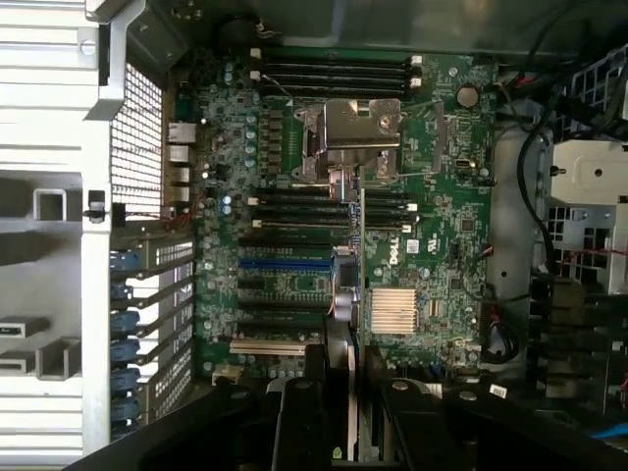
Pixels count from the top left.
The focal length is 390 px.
Work out how far pixel (548, 430) is from pixel (196, 322). Measure in m. Tell me briefly. Answer: Roughly 0.341 m in a straight line.
Measure the motherboard @ (432, 195) to the finned heatsink @ (394, 311), straight line. Measure in m. Tell me briefly. Answer: roughly 0.117 m
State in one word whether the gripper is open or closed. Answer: Closed
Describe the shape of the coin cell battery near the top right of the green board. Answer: It is round and flat, like a disc.
what depth is pixel (377, 201) at
Measure in m. Answer in a sentence. Answer: I'd say 0.367 m.
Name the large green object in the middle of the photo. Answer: It is a computer motherboard.
